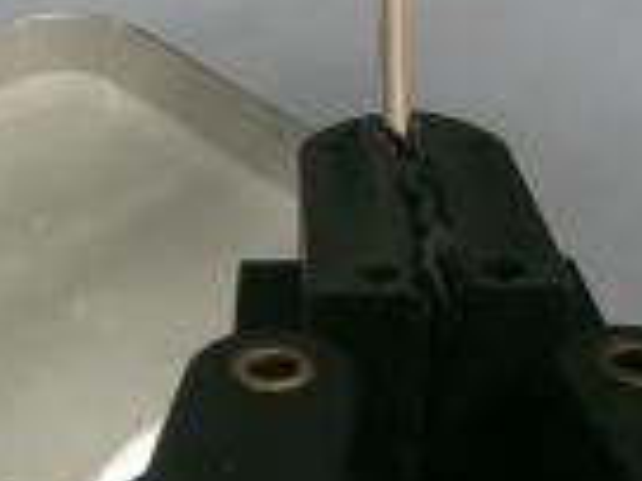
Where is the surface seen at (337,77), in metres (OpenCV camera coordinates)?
(0.005, -0.056, 0.347)

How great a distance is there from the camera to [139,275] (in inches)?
10.27

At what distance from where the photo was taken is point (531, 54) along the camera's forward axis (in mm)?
379

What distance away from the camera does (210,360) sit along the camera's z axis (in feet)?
0.246

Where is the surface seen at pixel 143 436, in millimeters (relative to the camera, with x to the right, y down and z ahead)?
(-39, 42, 226)

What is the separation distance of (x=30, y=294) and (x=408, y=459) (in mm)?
183

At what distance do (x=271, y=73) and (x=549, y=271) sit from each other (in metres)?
0.269

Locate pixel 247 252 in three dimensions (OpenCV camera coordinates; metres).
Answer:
(-0.020, 0.003, 0.273)

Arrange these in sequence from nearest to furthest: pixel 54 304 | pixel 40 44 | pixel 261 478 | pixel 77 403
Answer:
pixel 261 478
pixel 77 403
pixel 54 304
pixel 40 44

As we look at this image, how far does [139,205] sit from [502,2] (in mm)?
196

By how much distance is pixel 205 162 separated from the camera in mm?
298

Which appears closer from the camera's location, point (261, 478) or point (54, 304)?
point (261, 478)

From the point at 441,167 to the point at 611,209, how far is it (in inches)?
9.10

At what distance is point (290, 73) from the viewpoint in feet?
1.126

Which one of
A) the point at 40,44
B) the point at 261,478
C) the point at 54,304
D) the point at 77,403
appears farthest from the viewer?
the point at 40,44

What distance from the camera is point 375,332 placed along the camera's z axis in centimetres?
8.1

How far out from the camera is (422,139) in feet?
0.367

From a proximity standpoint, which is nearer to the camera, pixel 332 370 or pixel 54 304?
pixel 332 370

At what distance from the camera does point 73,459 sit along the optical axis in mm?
218

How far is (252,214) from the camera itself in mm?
285

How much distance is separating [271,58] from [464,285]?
0.908 feet

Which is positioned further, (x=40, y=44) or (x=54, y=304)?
(x=40, y=44)

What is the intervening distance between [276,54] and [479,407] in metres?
0.280
